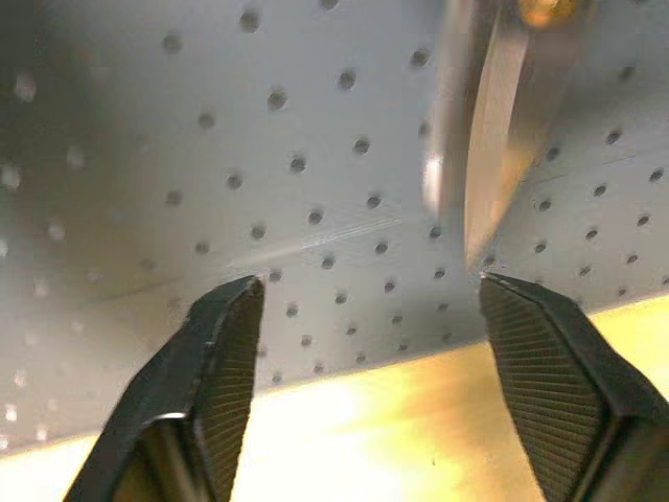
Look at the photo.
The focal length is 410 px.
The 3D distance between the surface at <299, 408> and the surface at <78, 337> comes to 110 millimeters.
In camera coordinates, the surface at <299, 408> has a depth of 217 millimeters.
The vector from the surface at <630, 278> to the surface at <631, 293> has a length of 14 millimeters.
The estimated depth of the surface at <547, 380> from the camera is 73 millimeters.
